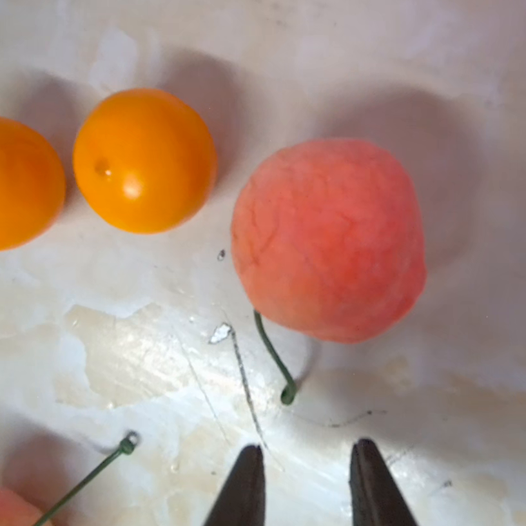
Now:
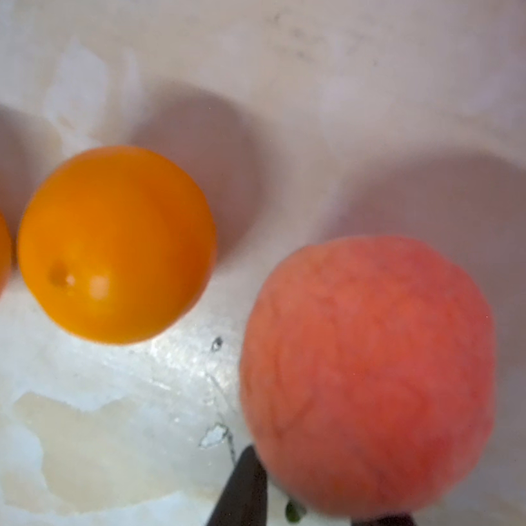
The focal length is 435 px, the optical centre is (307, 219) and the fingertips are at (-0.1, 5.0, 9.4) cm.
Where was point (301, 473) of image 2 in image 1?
[272, 284]
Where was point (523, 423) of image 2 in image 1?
[467, 307]
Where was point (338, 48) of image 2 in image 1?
[306, 15]
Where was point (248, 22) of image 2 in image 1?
[239, 2]
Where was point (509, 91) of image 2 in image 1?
[438, 37]
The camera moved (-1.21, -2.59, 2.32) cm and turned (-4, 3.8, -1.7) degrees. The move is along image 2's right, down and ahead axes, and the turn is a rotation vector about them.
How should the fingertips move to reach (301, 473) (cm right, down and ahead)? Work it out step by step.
Match in image 1: (272, 284)
Lens distortion: small
Without the rotation = (272, 284) rotated by (4, -3.8, 1.7) degrees = (242, 252)
Shift in y = 252 - 473 = -221 px
Pixels from centre = 252 - 219 = 33 px
Depth = (focal length * move down - pixels from centre * move ahead) / shift = (435 * (-2.59) - 33 * 2.32) / (-221) = (-1126.65 - 76.56) / (-221) = -1203.21 / (-221) = 5.4 cm
Right of the camera ≈ -0.1 cm
Down from the camera ≈ 3.0 cm
Offset = (right, down, depth) - fingertips = (-0.1, 3.0, 5.4) - (-0.1, 5.0, 9.4) = (0.0, -2.0, -4.0) cm
Between the fingers? no
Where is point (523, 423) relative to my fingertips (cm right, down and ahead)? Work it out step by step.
Match in image 1: (467, 307)
Lens distortion: small
Without the rotation = (467, 307) rotated by (4, -3.8, 1.7) degrees = (431, 278)
Shift in y = 278 - 423 = -145 px
Pixels from centre = 278 - 219 = 59 px
Depth = (focal length * move down - pixels from centre * move ahead) / shift = (435 * (-2.59) - 59 * 2.32) / (-145) = (-1126.65 - 136.88) / (-145) = -1263.53 / (-145) = 8.7 cm
Right of the camera ≈ 4.4 cm
Down from the camera ≈ 3.9 cm
Offset = (right, down, depth) - fingertips = (4.4, 3.9, 8.7) - (-0.1, 5.0, 9.4) = (4.5, -1.1, -0.7) cm
Between the fingers? maybe
